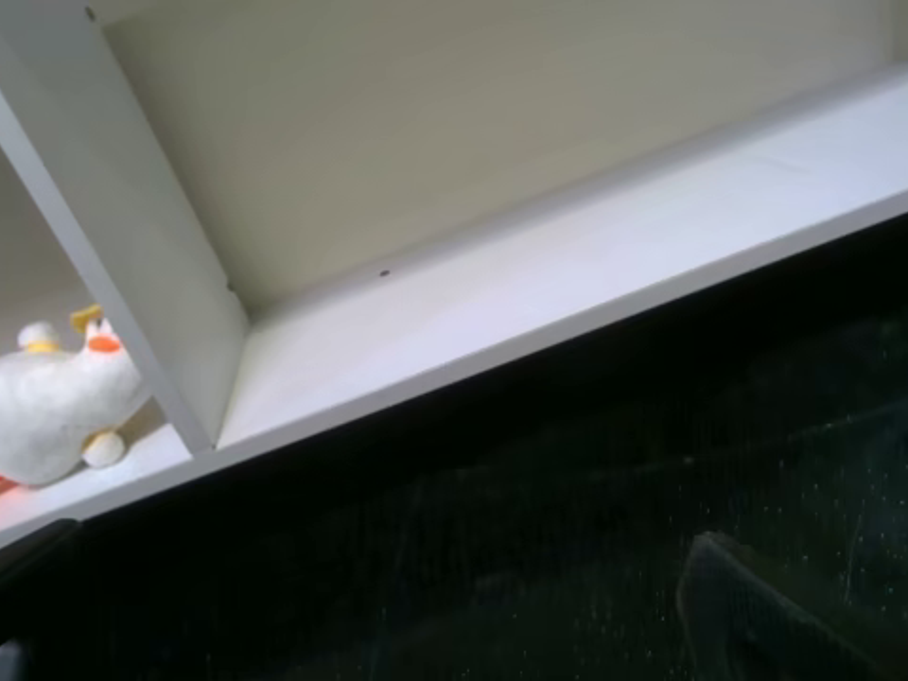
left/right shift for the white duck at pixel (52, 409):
7.4 inches left.
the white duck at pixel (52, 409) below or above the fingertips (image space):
Above.
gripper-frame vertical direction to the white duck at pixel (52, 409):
Down.
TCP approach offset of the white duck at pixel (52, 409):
8.1 inches.
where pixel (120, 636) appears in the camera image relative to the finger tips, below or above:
Below.
